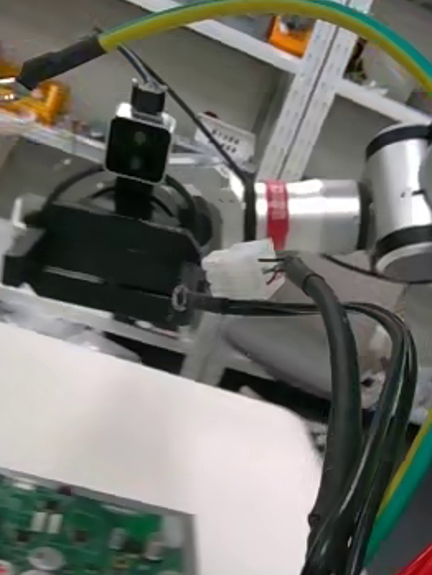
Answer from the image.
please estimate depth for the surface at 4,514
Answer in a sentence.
The surface at 4,514 lies at roughly 393 millimeters from the camera.
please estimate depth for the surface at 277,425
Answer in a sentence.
The surface at 277,425 lies at roughly 1087 millimeters from the camera.
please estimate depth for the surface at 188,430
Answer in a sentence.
The surface at 188,430 lies at roughly 942 millimeters from the camera.
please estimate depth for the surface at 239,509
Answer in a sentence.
The surface at 239,509 lies at roughly 783 millimeters from the camera.
